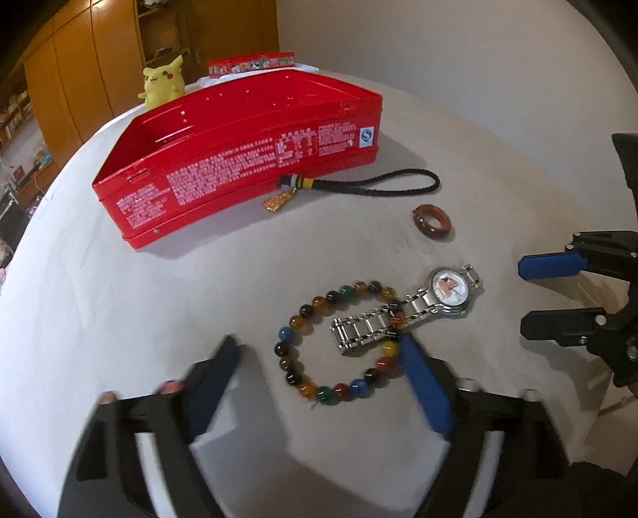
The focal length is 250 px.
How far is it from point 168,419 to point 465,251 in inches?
7.29

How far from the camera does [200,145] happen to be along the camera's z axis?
13.3cm

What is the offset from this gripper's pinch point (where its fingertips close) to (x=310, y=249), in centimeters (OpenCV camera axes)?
(-0.5, -4.8, 2.1)

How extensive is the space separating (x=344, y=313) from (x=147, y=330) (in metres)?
0.118

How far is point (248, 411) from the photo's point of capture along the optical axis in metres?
0.096

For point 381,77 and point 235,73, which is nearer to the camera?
point 235,73

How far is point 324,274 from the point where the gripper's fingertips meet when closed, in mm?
34

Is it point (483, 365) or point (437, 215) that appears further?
point (437, 215)

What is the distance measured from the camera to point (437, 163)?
22.1 centimetres

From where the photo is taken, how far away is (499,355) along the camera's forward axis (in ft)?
0.346

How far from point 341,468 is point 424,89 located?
1.337 m

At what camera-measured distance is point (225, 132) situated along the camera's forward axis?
13.5cm

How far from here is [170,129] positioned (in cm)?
26.3

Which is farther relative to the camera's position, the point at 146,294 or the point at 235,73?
the point at 235,73

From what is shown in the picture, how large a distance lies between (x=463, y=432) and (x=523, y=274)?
5.77 inches

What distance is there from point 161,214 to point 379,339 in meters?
0.170

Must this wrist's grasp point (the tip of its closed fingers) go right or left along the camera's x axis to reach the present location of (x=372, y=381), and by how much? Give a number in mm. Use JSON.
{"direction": "right", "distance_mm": 25}

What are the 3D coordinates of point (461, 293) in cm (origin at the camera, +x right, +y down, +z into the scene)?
(8.3, 1.3, 12.4)

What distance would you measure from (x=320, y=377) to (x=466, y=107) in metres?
1.163

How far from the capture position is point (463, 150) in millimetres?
251

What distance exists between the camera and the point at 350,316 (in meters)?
0.124

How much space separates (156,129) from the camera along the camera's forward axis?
0.250 m

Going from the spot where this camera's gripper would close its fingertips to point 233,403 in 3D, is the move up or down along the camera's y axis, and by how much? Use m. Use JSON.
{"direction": "down", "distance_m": 0.028}

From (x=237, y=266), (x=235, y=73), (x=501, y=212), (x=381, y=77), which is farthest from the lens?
(x=381, y=77)

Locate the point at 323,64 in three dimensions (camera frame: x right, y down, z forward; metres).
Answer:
(0.033, -1.583, 1.373)

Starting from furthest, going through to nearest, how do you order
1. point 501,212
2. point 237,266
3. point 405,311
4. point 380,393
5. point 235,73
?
point 235,73 > point 501,212 > point 237,266 > point 405,311 > point 380,393

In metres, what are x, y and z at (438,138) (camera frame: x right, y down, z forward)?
(0.162, -0.181, 0.266)
